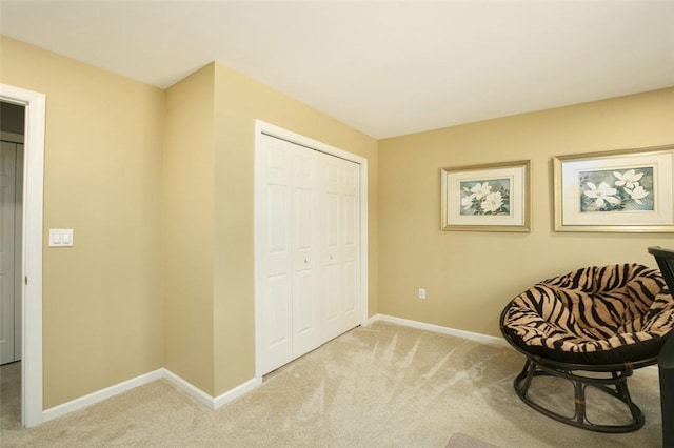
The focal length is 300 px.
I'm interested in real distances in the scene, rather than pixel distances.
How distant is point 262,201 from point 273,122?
659 mm

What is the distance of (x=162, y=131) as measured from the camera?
2.46 m

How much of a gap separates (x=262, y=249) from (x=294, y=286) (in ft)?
1.73

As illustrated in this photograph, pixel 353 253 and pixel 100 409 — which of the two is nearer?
pixel 100 409

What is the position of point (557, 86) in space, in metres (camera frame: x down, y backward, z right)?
(-1.11, -2.41, 1.77)

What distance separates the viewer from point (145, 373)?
2348 mm

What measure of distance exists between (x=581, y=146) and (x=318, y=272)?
2.70m

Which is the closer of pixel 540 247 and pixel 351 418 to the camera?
pixel 351 418

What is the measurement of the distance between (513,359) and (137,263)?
330 centimetres

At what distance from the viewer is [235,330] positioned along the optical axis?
217 centimetres

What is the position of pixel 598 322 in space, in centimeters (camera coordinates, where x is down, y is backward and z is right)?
(74, -226, 198)

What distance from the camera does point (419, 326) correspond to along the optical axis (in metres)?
3.55

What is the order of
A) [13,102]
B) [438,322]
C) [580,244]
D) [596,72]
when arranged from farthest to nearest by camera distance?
1. [438,322]
2. [580,244]
3. [596,72]
4. [13,102]

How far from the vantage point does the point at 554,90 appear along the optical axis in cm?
248

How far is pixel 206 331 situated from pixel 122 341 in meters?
0.73

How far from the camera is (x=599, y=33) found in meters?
1.75

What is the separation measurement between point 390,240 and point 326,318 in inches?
51.3

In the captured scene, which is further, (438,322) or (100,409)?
(438,322)

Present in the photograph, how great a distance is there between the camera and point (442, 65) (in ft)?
6.89

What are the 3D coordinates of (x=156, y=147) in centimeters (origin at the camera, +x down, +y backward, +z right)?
(-62, -242, -146)

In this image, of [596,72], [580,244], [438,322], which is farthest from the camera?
[438,322]

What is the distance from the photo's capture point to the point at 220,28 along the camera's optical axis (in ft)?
5.61

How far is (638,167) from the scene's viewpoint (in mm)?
2510
